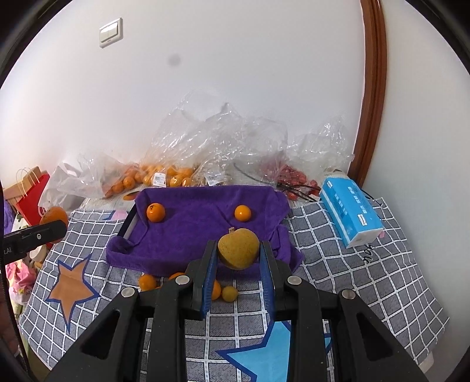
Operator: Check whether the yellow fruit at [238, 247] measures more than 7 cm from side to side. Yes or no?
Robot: No.
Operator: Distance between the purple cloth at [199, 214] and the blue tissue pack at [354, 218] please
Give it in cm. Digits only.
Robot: 32.2
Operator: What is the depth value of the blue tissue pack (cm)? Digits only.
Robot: 28.8
